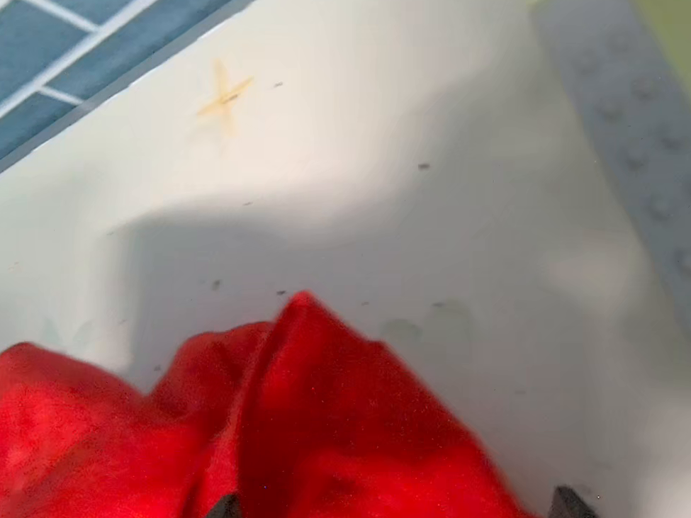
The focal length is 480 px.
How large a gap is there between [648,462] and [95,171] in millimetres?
260

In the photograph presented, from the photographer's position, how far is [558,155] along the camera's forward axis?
0.14m

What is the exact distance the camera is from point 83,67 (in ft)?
0.88

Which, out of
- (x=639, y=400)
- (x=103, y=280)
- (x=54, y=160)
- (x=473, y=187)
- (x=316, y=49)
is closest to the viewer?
(x=639, y=400)

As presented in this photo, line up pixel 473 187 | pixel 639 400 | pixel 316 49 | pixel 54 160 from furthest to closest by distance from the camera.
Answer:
1. pixel 54 160
2. pixel 316 49
3. pixel 473 187
4. pixel 639 400

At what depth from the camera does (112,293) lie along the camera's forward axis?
23.7 centimetres

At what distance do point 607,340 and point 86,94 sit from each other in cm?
30.0

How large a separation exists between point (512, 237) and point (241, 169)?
0.12 metres

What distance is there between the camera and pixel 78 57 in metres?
0.26

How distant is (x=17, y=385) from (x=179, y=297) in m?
0.07

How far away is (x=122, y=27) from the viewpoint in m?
0.25

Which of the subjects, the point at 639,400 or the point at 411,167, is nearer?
the point at 639,400

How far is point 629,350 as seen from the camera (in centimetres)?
12.2

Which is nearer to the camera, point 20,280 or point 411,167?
point 411,167

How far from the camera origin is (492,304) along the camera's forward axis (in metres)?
0.14

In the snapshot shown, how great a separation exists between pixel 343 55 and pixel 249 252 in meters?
0.08

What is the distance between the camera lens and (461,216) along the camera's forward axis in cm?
14.9

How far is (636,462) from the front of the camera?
0.392ft

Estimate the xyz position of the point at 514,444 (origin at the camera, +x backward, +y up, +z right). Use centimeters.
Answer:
(-13.6, -4.9, 4.9)

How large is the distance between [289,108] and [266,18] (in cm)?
4.2

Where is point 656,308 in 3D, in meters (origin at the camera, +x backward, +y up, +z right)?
(-0.119, -0.012, 0.082)

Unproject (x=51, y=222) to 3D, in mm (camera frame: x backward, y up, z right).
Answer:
(-268, 19, -156)

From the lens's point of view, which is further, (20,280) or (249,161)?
(20,280)
